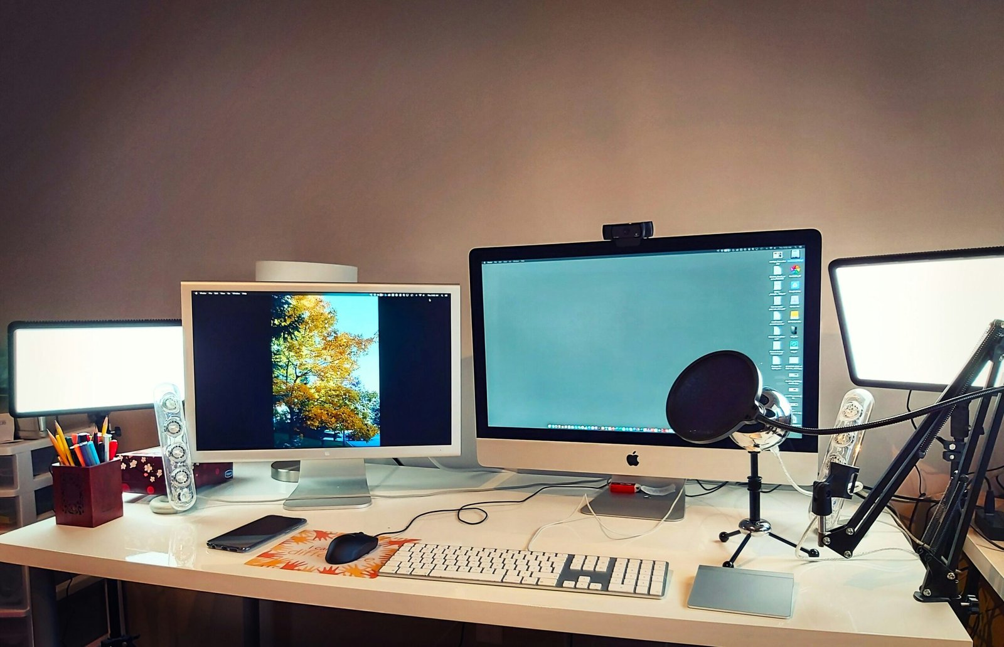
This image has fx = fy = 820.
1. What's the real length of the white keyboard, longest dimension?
About 0.39 m.
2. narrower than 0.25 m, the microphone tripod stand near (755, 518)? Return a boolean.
True
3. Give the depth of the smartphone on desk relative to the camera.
About 1.30 m.
